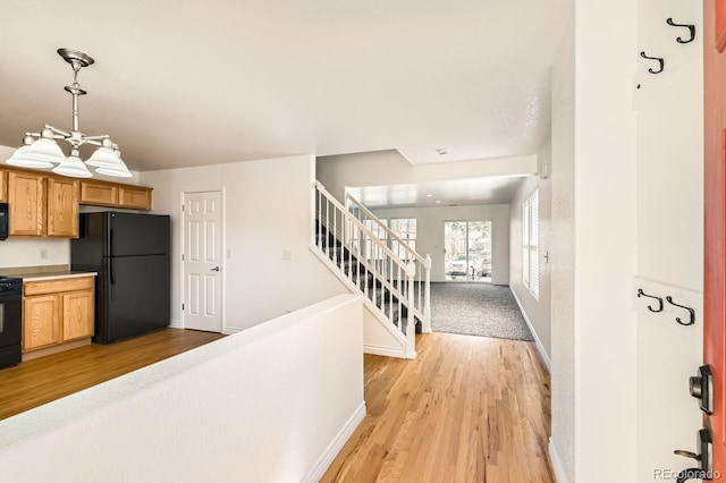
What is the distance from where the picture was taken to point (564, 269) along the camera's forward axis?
1660mm

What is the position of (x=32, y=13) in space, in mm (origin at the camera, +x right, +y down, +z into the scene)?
(-1549, -1071, 1501)

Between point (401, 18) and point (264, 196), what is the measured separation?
3.18 meters

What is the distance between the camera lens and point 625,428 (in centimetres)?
134

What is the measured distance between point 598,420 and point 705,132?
1.22 m

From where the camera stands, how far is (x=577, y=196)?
142 cm

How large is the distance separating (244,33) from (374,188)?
12.6ft

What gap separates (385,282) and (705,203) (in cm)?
317

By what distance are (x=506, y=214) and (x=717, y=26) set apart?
903 cm

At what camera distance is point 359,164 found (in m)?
4.95

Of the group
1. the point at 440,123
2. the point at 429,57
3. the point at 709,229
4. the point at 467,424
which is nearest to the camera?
the point at 709,229

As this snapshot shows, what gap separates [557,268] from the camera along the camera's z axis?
1.82 m

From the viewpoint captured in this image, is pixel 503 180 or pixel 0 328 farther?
pixel 503 180

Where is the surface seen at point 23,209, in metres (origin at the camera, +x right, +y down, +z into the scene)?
(-3.76, -0.36, 3.54)

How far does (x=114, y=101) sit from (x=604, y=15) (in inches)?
123

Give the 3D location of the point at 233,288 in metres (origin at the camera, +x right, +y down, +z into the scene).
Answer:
(-1.80, 0.65, 4.45)

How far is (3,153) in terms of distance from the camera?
12.3 feet

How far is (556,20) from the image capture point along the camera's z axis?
1.56 meters

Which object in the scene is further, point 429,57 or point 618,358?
point 429,57

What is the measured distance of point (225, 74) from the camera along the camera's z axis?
6.76ft

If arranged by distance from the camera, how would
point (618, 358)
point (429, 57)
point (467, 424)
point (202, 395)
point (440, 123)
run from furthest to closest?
point (440, 123) > point (467, 424) > point (429, 57) > point (618, 358) > point (202, 395)

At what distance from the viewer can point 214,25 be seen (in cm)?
159

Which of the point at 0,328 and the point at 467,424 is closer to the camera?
the point at 467,424
